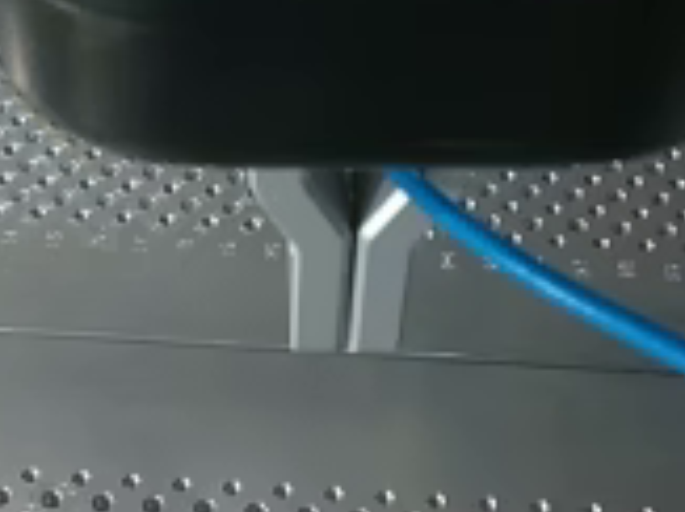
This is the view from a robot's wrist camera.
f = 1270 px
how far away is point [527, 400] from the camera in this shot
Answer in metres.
0.534 meters

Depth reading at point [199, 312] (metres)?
0.551 meters

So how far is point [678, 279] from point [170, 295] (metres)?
0.226 meters

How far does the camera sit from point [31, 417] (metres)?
0.509 meters

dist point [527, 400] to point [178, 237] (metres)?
0.172 meters

